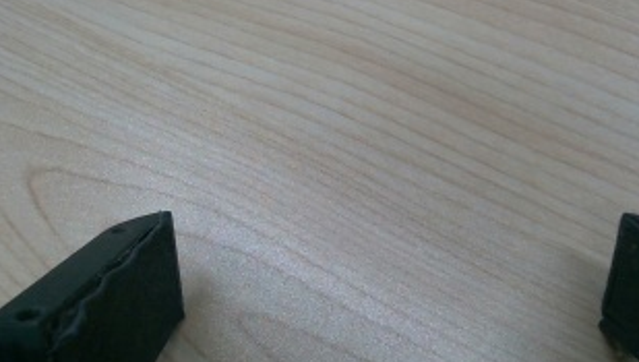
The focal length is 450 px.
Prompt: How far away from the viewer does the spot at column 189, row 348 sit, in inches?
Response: approx. 3.7 inches

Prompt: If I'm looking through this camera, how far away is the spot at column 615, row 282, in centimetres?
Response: approx. 7.6 centimetres

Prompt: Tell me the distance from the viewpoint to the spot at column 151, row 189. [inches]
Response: approx. 4.4 inches

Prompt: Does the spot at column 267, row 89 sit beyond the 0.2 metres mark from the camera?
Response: no

